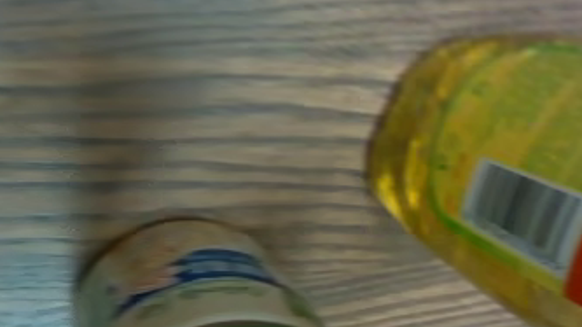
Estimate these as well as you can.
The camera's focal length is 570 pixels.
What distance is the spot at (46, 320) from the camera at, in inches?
about 6.2 inches
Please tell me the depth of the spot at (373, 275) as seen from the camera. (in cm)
about 19.4 centimetres
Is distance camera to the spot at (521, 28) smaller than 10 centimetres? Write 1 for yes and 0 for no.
0
